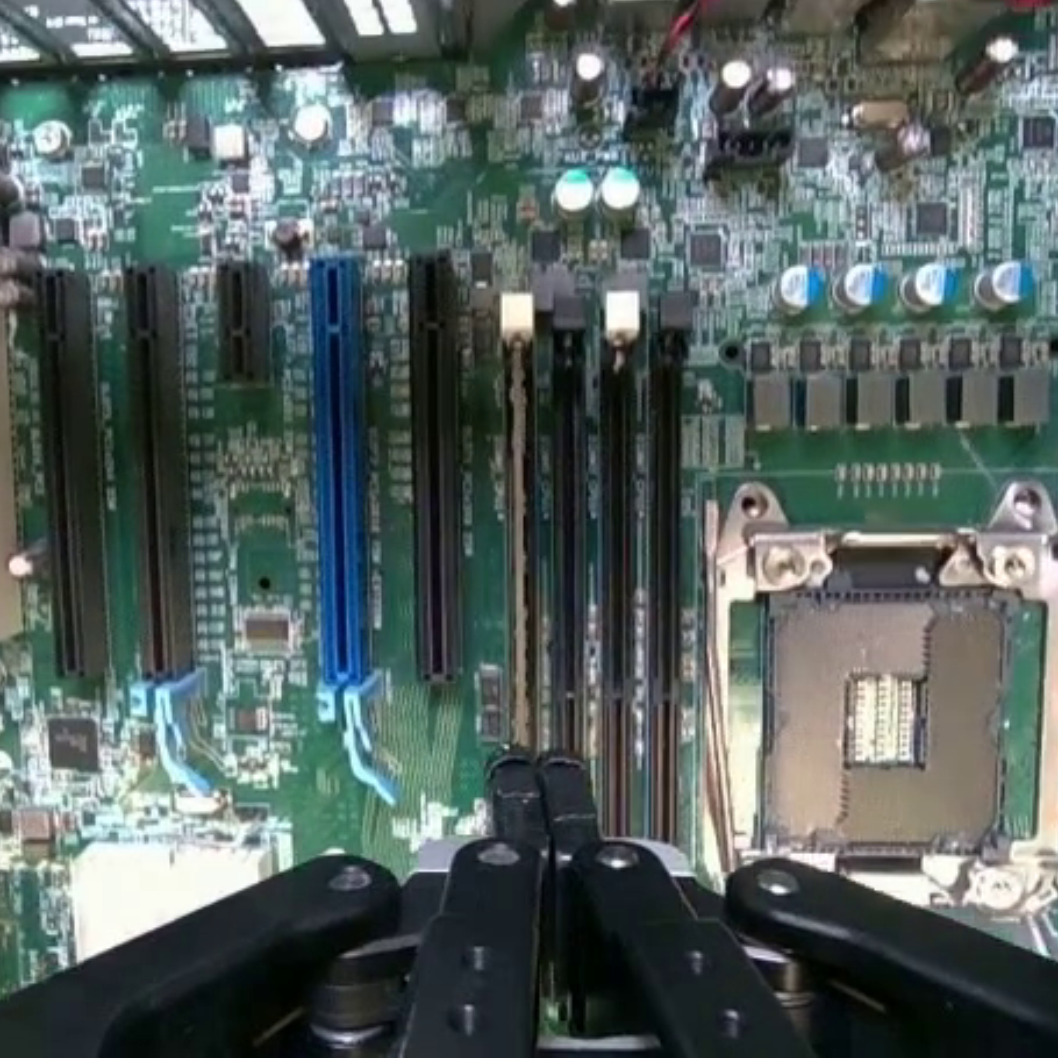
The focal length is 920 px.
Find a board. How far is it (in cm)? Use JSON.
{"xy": [273, 545], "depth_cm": 20.5}
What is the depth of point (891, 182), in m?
0.19
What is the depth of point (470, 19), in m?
0.19
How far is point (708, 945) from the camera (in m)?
0.09
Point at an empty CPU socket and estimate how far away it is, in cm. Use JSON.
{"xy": [889, 710], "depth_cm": 19.6}
